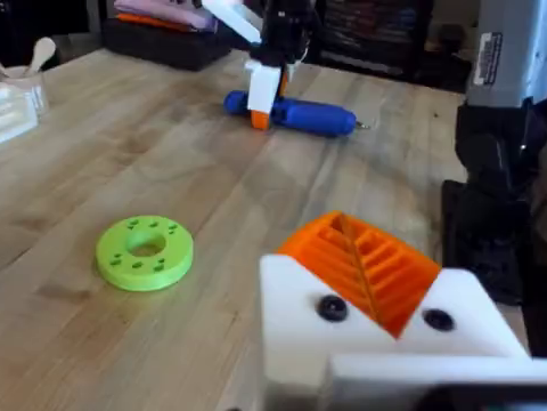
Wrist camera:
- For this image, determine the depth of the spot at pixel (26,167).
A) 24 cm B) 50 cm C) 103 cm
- B)
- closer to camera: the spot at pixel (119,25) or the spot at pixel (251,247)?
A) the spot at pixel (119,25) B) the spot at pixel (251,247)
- B)
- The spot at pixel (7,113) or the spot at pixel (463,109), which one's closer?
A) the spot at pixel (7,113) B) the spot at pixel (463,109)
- B)
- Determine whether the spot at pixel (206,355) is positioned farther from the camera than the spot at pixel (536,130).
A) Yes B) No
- B)
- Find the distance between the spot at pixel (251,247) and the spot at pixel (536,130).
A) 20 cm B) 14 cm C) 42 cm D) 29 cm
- D)
